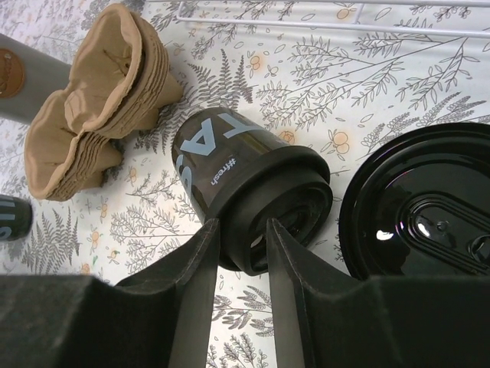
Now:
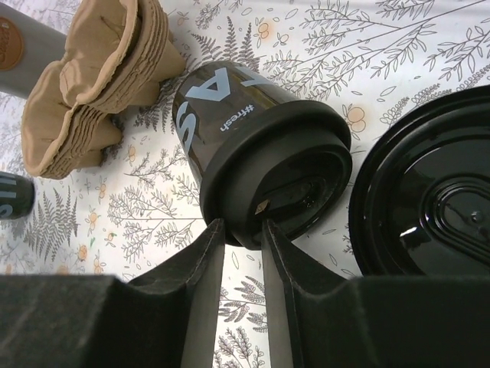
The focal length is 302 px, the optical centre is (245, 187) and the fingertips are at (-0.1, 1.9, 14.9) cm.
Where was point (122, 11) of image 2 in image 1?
[124, 45]
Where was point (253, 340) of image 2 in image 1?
[256, 344]
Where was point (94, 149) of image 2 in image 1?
[96, 171]
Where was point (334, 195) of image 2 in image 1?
[320, 221]
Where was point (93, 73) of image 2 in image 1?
[97, 102]
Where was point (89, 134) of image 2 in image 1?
[94, 158]
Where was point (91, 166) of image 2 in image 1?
[92, 187]
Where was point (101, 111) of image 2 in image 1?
[105, 137]
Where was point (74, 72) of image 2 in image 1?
[79, 101]
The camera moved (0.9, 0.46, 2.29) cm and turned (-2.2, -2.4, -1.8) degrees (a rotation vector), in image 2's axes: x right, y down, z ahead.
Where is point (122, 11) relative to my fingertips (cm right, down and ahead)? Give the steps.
Match in image 1: (124, 45)
Lens distortion: small
Corrected for the turn = (124, 45) rotated by (2.2, 2.4, 1.8) degrees = (141, 29)
Shift in x = 141 - 122 = 19 px
Pixels from centre = 141 - 245 = -104 px
Depth = (focal length * move right - pixels from centre * move ahead) / shift = (302 * 0.9 - (-104) * 2.29) / 19 = (271.8 - (-238.16)) / 19 = 509.96 / 19 = 26.8 cm
Right of the camera ≈ -11.0 cm
Down from the camera ≈ -15.8 cm
Offset = (right, down, depth) - fingertips = (-11.0, -15.8, 26.8) - (-0.1, 1.9, 14.9) = (-10.9, -17.7, 11.9) cm
Would the fingertips close on that exact spot? no
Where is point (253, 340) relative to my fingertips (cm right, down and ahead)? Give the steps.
Match in image 1: (256, 344)
Lens distortion: small
Corrected for the turn = (256, 344) rotated by (2.2, 2.4, 1.8) degrees = (264, 330)
Shift in x = 264 - 253 = 11 px
Pixels from centre = 264 - 245 = 19 px
Depth = (focal length * move right - pixels from centre * move ahead) / shift = (302 * 0.9 - 19 * 2.29) / 11 = (271.8 - 43.51) / 11 = 228.29 / 11 = 20.8 cm
Right of the camera = (x - centre x) * depth / focal length = (253 - 245) * 20.8 / 302 = 0.6 cm
Down from the camera = (y - centre y) * depth / focal length = (340 - 187) * 20.8 / 302 = 10.5 cm
Offset = (right, down, depth) - fingertips = (0.6, 10.5, 20.8) - (-0.1, 1.9, 14.9) = (0.7, 8.6, 5.9) cm
Would the fingertips close on that exact spot? no
